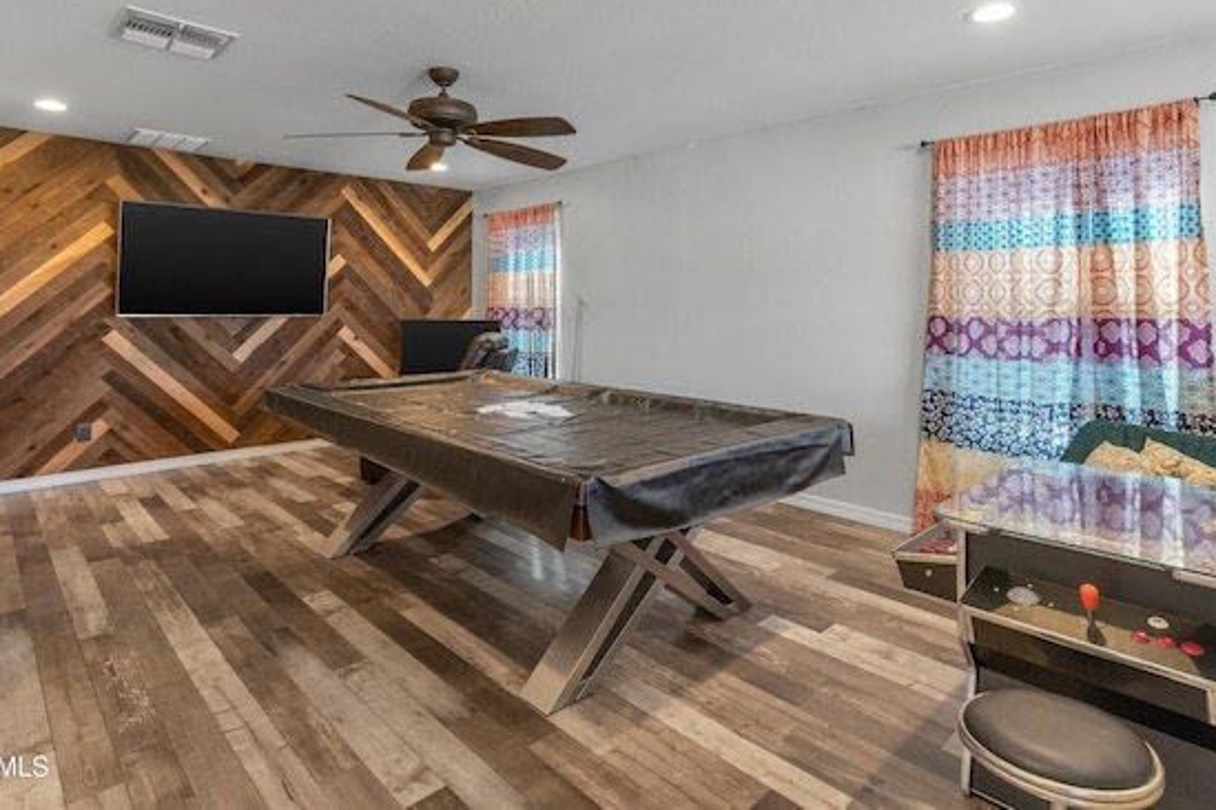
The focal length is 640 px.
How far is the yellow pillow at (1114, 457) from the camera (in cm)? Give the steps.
Edge pixels: (1085, 458), (1145, 468)
Actual size ≈ 23.2 cm
Size in the image = √((1145 - 1085)² + (468 - 458)²) = 61 px
Distance from the camera = focal length · actual size / size in the image = 640 · 23.2 / 61 = 243.4 cm
